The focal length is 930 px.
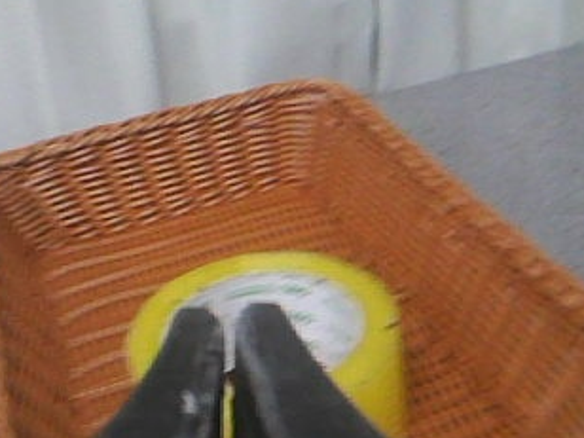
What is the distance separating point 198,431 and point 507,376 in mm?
345

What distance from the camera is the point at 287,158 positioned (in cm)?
58.3

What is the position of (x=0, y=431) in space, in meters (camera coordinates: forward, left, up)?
(0.332, 0.103, -0.075)

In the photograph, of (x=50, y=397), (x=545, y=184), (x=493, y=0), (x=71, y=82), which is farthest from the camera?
(x=493, y=0)

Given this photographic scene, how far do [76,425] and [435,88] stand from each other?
0.417 metres

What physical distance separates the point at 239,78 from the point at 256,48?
28 millimetres

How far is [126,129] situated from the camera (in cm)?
54.5

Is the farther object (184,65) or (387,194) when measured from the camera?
(184,65)

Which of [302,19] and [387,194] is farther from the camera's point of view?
[302,19]

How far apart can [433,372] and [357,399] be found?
0.090 m

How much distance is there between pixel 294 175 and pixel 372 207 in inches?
3.30

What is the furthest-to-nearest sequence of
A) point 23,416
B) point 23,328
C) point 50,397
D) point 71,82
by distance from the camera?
point 71,82 → point 23,328 → point 50,397 → point 23,416

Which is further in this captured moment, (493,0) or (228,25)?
(493,0)

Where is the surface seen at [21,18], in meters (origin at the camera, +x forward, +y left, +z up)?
(0.597, 0.177, 0.132)

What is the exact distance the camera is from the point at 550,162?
609 millimetres

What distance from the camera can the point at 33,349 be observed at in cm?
41.3

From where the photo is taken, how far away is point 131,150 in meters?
0.550

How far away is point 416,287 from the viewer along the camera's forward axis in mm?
472

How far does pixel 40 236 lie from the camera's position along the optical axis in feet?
1.755

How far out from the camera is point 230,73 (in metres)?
0.675

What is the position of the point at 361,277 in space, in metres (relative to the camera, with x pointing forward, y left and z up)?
(0.404, -0.029, -0.025)

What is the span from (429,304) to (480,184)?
0.495ft

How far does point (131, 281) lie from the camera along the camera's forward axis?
0.506 m
